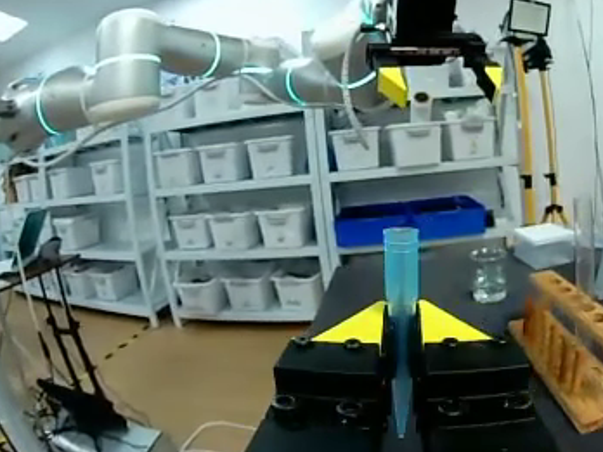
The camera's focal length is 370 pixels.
Operator: Next: pixel (279, 116) or pixel (512, 58), which is closer to the camera?
Robot: Pixel (512, 58)
Operator: Which is further into the scene, pixel (122, 191) or pixel (525, 137)?
Robot: Pixel (122, 191)
Operator: I'd like the distance from the camera to pixel (122, 130). Report lengths in meters.
Robot: Around 2.35 metres
Operator: How far off is pixel (408, 129) from whoever took this picture, in meters?
Robot: Around 1.81 metres
